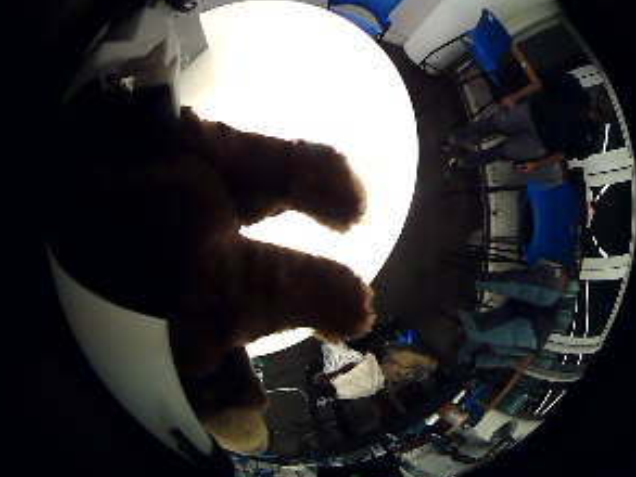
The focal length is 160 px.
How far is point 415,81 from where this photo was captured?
3.297ft

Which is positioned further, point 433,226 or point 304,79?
point 433,226

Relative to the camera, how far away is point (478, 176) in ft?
4.196

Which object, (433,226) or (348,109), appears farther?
(433,226)

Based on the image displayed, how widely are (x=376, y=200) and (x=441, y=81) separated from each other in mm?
2457

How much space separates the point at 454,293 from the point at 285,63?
2.144 meters

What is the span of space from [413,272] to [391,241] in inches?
44.61

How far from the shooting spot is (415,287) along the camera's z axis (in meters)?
1.237

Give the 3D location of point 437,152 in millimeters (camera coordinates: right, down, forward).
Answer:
(1120, -765, 1144)

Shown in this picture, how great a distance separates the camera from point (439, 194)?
46.91 inches

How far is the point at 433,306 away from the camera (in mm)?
1313

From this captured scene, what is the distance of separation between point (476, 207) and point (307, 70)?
2.117 m

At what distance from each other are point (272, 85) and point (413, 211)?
126.6cm

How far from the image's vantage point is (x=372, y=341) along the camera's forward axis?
1069mm

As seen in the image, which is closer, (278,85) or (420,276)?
(278,85)

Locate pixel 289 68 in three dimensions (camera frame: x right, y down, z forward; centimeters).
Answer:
(-7.6, -35.5, 23.0)

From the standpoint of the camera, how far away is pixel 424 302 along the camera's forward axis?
1.281m

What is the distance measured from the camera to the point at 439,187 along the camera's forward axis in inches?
46.67

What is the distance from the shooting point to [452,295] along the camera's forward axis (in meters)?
1.362

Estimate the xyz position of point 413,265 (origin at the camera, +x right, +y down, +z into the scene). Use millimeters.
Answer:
(761, 248, 1208)

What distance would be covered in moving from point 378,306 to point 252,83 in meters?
1.412
